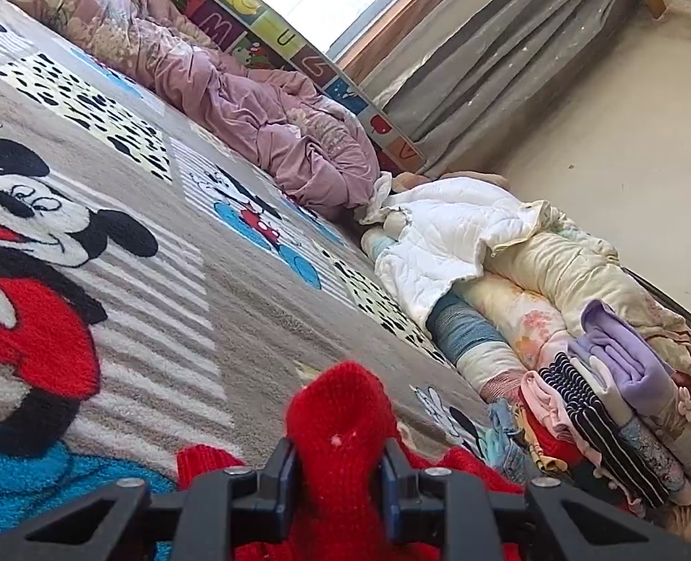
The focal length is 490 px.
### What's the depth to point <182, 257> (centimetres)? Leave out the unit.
37.6

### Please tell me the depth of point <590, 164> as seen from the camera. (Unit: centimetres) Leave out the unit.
175.6

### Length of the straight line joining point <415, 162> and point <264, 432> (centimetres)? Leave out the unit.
176.1

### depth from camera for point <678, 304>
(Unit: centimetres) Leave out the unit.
126.1

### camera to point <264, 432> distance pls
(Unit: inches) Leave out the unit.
10.4

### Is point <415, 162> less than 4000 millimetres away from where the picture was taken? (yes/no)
Yes.

